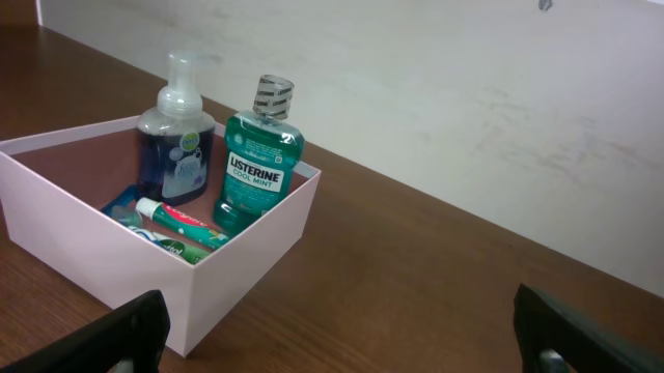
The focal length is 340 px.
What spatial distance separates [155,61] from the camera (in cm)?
75.6

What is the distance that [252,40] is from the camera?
650 mm

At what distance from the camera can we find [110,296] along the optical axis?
0.252m

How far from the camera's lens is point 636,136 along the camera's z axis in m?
0.479

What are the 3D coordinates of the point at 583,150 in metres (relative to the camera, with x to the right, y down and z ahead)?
(0.389, -0.053, 0.509)

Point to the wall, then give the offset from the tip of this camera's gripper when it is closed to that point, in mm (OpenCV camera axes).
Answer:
[468, 93], offset (225, -183, 446)

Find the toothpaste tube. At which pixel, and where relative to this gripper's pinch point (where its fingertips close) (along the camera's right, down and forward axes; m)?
[183, 216], offset (-0.151, -0.003, 0.253)

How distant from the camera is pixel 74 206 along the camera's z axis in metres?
0.223

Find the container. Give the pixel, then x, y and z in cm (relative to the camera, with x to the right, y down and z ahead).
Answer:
(104,275), at (-16.3, 6.5, 24.3)

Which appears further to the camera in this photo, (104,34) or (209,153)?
(104,34)

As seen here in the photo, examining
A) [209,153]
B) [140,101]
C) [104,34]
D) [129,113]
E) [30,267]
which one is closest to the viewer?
[30,267]

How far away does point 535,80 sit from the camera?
0.500 meters

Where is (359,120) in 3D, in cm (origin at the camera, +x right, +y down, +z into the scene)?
(5.6, -12.0, 62.5)

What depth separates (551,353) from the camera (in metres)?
0.073

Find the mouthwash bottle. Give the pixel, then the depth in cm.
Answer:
[254, 165], 32.2 cm

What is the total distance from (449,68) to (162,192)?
457 mm

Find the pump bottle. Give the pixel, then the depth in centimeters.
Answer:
(178, 145), 34.4 centimeters

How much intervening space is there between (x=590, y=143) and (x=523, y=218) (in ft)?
0.502

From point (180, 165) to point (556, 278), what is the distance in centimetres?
54.1

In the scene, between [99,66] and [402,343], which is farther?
[99,66]

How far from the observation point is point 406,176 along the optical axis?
62.9cm

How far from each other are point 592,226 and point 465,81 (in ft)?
1.030
